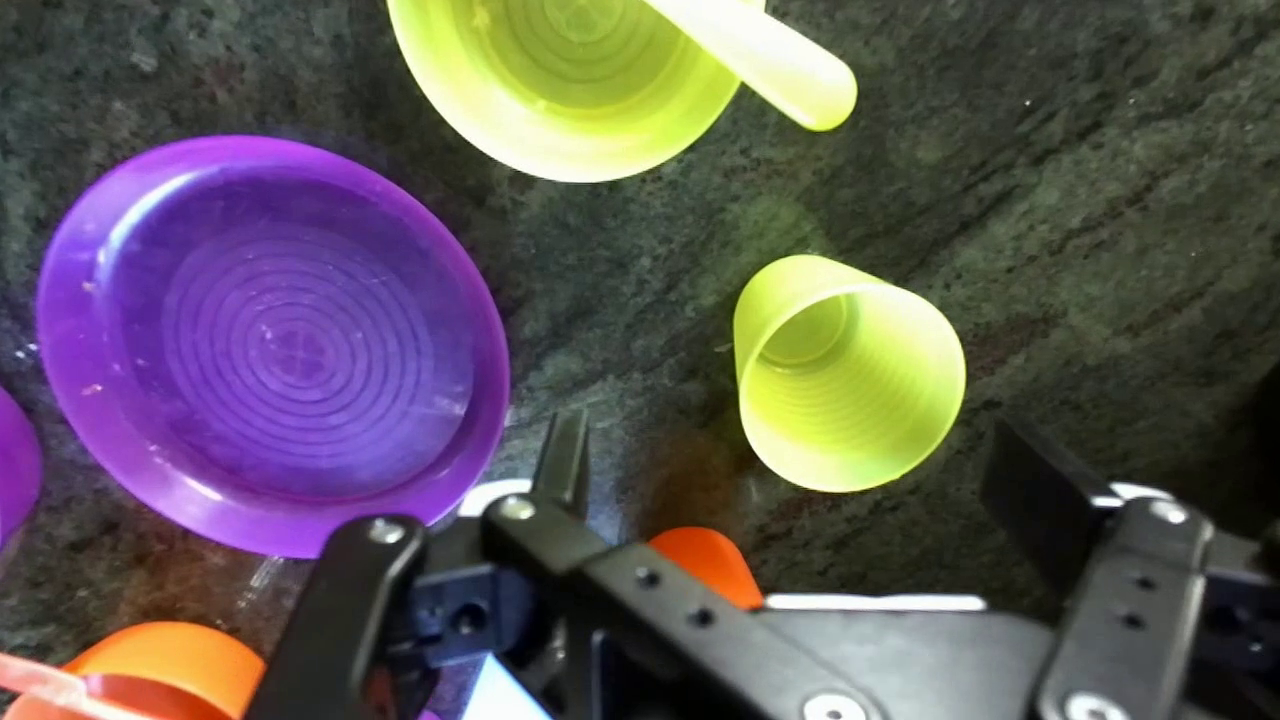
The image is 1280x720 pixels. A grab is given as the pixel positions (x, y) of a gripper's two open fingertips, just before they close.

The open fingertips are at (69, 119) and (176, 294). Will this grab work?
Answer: Yes

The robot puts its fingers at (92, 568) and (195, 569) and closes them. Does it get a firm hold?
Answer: No

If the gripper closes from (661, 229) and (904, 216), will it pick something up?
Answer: No

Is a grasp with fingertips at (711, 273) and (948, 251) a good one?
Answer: No

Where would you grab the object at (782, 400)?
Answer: [[731, 430], [934, 290]]

